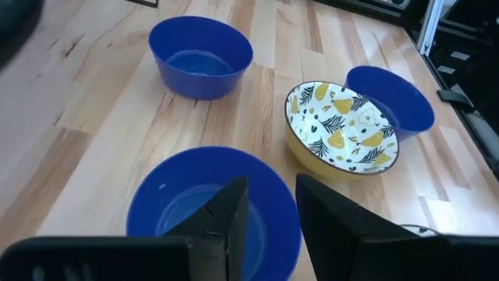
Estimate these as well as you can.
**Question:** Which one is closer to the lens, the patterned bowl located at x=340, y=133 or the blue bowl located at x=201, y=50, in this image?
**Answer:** In this photo, of the patterned bowl located at x=340, y=133 and the blue bowl located at x=201, y=50, the one closer to the camera is the patterned bowl.

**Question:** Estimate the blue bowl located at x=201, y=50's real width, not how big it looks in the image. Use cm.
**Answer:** A gripper closing on the blue bowl located at x=201, y=50 needs an opening of about 11.4 cm.

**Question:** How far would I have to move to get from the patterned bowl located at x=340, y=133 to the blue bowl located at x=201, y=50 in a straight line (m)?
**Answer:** The patterned bowl located at x=340, y=133 and the blue bowl located at x=201, y=50 are 0.219 m apart.

